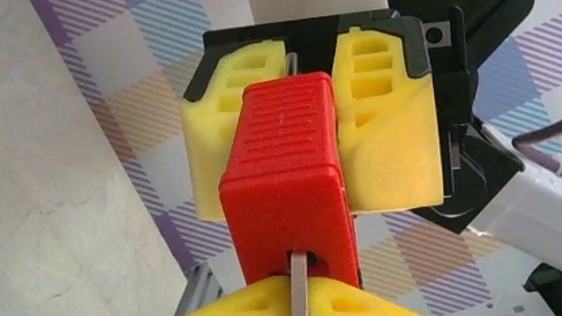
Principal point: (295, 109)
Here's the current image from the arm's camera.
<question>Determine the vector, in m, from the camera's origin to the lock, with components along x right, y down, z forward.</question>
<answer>(-0.002, 0.011, 0.086)</answer>
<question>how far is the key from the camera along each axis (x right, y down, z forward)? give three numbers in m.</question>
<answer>(0.000, 0.027, 0.082)</answer>
